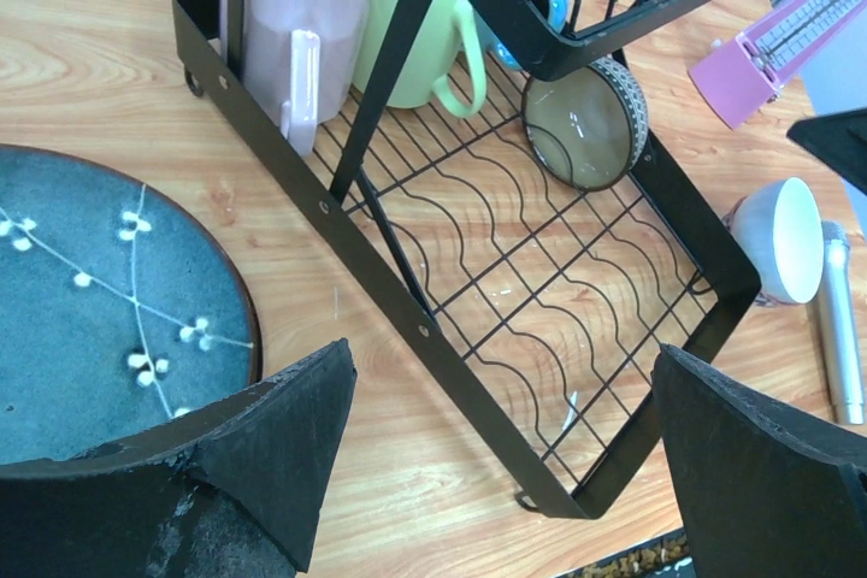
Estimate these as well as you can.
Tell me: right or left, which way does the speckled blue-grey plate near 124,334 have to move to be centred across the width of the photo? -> Right
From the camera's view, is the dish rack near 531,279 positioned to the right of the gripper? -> Yes
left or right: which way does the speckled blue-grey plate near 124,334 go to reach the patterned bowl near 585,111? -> Right
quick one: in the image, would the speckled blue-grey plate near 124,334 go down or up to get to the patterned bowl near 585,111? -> Up
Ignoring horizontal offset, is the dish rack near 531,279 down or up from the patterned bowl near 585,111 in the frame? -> Down
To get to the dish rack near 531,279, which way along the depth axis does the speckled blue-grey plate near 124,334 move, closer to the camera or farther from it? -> Farther
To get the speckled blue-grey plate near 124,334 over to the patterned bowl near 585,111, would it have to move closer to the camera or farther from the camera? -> Farther
